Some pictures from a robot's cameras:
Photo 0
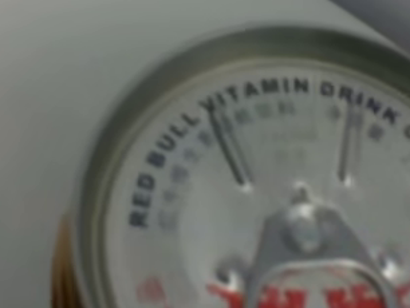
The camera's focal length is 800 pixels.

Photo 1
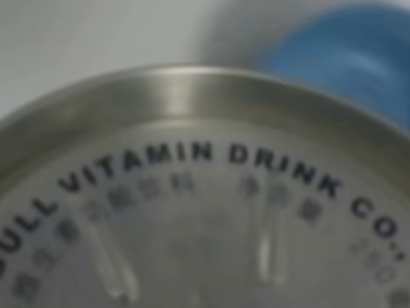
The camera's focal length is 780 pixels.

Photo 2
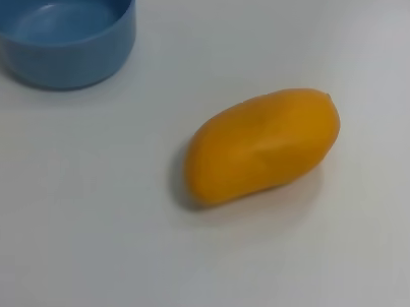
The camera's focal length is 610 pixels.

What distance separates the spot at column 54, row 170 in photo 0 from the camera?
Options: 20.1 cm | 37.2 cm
20.1 cm
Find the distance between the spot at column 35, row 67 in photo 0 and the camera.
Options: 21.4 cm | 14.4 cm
21.4 cm
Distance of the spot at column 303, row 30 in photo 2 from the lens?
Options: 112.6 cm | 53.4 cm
53.4 cm
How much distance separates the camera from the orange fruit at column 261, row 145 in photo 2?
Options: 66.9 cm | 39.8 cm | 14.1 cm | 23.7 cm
39.8 cm
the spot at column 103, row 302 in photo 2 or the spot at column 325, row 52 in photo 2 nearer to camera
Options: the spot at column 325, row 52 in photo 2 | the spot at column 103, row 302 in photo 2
the spot at column 103, row 302 in photo 2
